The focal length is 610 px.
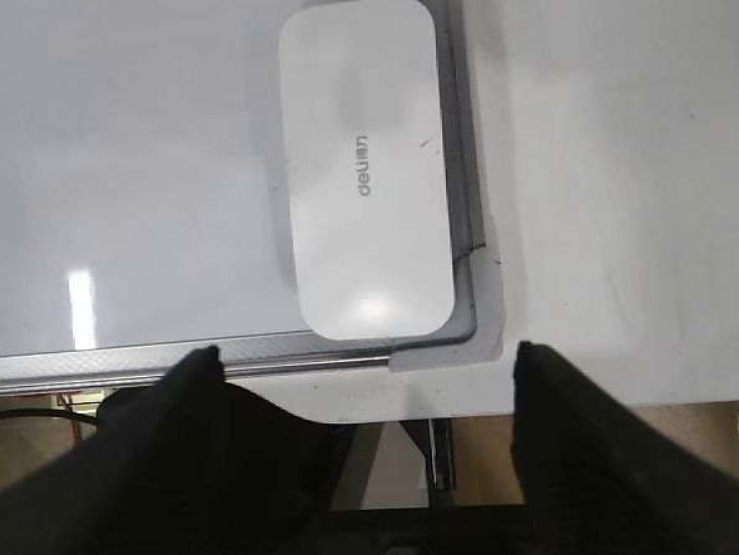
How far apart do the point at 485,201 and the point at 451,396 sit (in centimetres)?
8.9

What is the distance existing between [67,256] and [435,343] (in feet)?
0.571

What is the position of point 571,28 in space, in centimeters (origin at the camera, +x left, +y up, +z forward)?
(-8.6, 10.6, 26.0)

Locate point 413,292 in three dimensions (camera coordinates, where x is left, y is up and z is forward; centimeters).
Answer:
(-1.7, -0.6, 23.8)

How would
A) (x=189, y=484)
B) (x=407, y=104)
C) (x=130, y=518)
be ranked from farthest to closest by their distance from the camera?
(x=407, y=104) → (x=189, y=484) → (x=130, y=518)

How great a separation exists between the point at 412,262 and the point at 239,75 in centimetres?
11.7

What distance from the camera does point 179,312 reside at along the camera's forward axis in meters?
0.282

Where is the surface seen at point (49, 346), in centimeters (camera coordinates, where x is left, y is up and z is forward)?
(14.9, -3.2, 29.1)

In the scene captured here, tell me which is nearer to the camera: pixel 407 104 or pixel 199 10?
pixel 407 104

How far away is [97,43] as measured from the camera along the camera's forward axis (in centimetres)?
27.9

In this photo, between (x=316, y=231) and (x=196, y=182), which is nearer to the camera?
(x=316, y=231)

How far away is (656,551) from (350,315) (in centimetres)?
18.1

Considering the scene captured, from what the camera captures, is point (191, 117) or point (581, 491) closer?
point (581, 491)

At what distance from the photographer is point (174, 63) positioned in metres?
0.275

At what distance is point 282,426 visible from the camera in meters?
0.303

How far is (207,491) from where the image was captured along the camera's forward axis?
0.111m

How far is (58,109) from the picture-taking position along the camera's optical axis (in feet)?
0.929

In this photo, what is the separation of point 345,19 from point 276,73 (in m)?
0.045

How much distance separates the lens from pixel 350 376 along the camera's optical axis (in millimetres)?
285

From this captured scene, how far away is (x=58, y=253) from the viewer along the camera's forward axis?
28.7 cm

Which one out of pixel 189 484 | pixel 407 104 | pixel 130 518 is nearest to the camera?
pixel 130 518

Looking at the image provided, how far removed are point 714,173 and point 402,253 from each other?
138 mm

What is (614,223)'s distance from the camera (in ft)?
0.866
